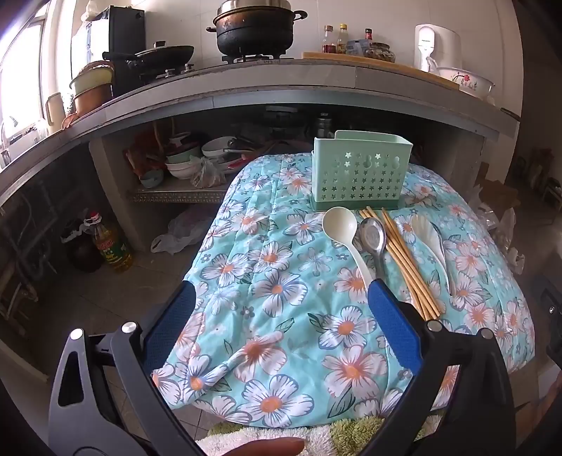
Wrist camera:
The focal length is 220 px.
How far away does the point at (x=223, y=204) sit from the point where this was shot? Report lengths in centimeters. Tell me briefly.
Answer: 44.6 centimetres or so.
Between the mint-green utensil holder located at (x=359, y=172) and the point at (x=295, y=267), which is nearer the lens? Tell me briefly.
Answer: Looks like the point at (x=295, y=267).
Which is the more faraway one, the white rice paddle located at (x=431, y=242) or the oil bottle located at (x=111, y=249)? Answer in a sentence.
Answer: It's the oil bottle.
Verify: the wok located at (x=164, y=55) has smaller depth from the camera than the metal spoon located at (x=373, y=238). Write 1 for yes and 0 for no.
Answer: 0
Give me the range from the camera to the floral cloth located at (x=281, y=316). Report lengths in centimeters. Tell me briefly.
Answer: Somewhere near 23.9 centimetres.
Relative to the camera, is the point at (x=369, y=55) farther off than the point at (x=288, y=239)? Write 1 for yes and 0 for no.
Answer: 1
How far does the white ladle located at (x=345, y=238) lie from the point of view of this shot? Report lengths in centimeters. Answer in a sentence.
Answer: It's roughly 33.6 centimetres from the lens.
